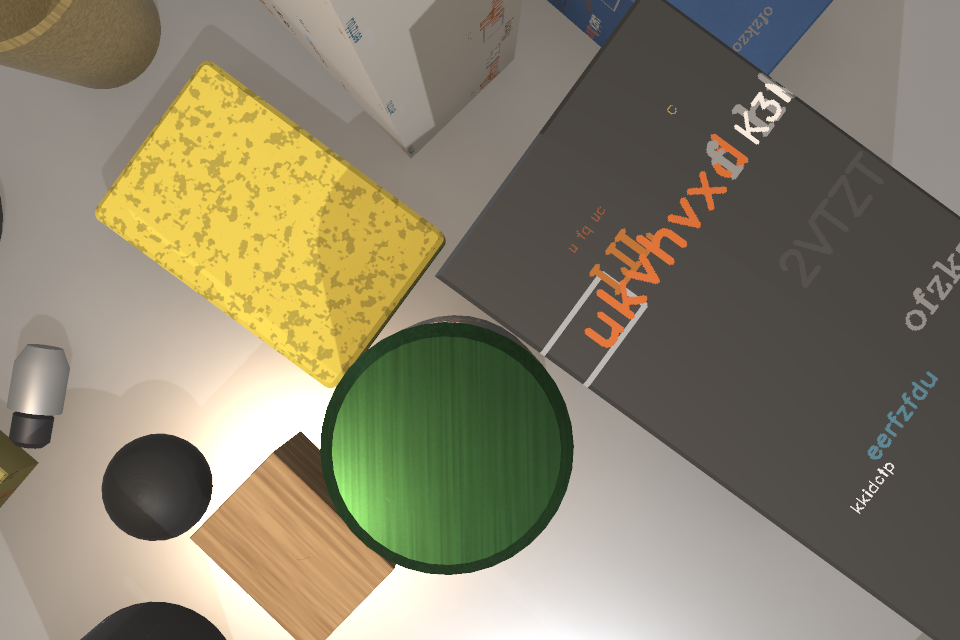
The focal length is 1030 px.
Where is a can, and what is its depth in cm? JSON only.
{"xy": [447, 446], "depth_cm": 29.7}
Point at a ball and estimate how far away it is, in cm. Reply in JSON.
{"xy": [157, 487], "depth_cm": 36.9}
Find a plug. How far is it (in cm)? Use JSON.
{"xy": [37, 394], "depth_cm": 38.8}
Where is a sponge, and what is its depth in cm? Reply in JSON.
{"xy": [270, 225], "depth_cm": 38.1}
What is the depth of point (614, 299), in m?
0.18
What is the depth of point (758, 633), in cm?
41.0
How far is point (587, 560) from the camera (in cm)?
40.9
